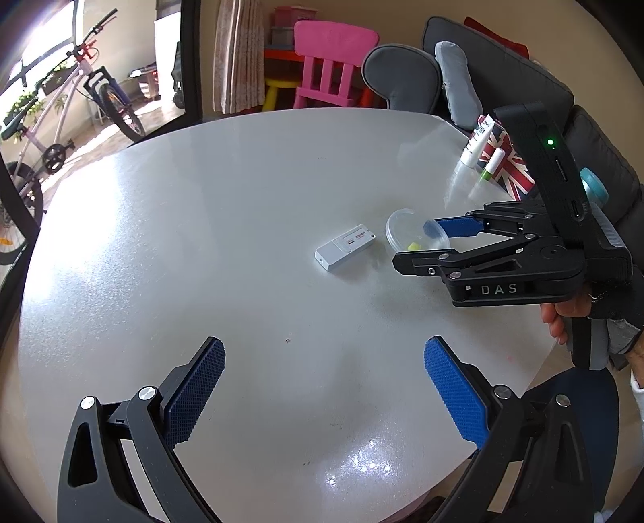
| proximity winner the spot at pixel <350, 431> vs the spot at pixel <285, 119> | spot at pixel <350, 431> |
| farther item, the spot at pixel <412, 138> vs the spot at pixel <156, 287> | spot at pixel <412, 138> |
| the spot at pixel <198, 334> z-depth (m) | 0.157 |
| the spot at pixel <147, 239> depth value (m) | 0.192 |
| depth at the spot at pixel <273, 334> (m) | 0.167 |
